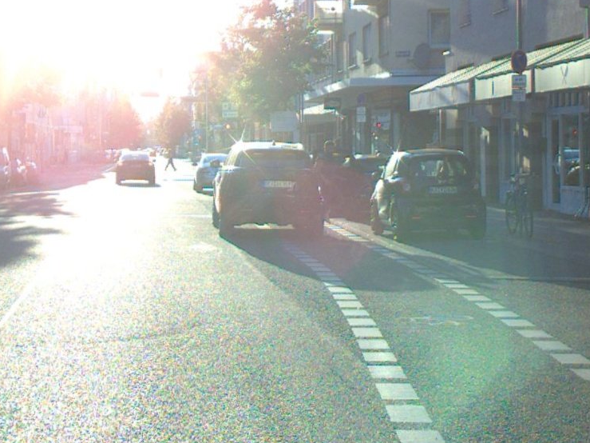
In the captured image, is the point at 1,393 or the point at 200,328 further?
the point at 200,328

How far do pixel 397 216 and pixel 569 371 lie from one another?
1402 centimetres

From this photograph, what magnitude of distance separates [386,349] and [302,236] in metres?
13.8

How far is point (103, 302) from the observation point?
13.2 m

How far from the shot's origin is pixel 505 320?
40.0 feet

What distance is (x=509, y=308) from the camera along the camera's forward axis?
13299 millimetres

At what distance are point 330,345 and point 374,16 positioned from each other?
43.2 metres

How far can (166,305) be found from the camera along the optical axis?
42.6 ft

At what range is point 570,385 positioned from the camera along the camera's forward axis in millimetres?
8770

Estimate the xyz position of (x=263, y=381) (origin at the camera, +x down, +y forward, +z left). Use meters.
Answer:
(1.03, 8.85, 0.22)

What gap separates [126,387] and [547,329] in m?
4.47

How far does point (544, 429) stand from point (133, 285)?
843 centimetres

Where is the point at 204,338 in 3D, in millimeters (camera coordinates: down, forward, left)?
(943, 10998, 765)

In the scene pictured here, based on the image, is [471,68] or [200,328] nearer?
[200,328]

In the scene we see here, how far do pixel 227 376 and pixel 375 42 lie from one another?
4436cm

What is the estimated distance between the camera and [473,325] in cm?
1188

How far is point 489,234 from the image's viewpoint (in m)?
23.8

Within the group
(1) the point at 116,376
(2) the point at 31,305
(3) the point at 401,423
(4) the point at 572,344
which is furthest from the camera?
(2) the point at 31,305

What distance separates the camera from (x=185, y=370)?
30.3 feet

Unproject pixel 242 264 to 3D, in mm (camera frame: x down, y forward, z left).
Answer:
(566, 17970, 733)

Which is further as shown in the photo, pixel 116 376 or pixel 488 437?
pixel 116 376

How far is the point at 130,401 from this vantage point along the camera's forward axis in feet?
26.2

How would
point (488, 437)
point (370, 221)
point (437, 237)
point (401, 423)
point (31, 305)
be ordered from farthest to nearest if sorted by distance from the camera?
point (370, 221)
point (437, 237)
point (31, 305)
point (401, 423)
point (488, 437)
